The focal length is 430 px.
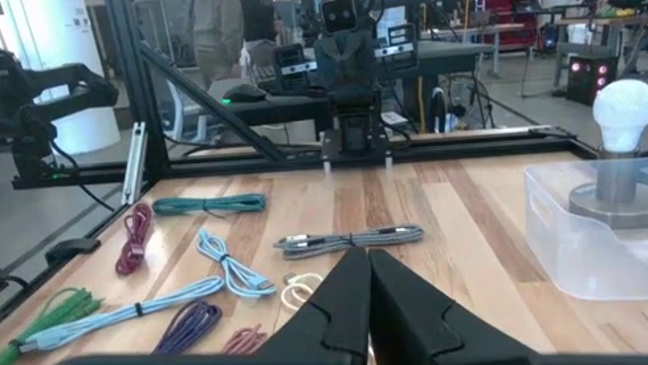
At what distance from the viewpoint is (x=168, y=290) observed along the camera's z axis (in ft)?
1.429

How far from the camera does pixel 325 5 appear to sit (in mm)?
556

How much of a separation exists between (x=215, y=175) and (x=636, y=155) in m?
0.605

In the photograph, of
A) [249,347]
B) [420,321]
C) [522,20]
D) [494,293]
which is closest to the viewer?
[420,321]

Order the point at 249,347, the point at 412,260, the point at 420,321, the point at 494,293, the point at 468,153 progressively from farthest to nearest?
the point at 468,153, the point at 412,260, the point at 494,293, the point at 249,347, the point at 420,321

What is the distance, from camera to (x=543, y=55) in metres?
4.470

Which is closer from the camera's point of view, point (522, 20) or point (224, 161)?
point (224, 161)

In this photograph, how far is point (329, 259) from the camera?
1.519 ft

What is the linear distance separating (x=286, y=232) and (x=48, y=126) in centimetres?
50.5

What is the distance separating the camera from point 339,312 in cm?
7.0

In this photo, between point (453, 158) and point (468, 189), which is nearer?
point (468, 189)

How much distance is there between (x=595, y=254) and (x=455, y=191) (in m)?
0.260

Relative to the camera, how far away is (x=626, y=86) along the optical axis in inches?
17.59

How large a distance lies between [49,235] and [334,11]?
49.8 centimetres

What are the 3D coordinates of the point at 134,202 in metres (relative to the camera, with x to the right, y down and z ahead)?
(-0.298, 0.032, 0.676)

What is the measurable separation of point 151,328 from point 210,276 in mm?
85

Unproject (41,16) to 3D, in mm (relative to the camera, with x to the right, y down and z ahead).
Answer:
(-2161, -1266, 3303)

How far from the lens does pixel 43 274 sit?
0.481 m

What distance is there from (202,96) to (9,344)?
1.510 feet

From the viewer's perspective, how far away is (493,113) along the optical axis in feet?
11.481

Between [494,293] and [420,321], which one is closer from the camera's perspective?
[420,321]

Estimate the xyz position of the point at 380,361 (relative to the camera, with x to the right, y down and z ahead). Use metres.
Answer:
(0.012, 0.037, 0.087)

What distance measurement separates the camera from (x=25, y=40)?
334.1 centimetres
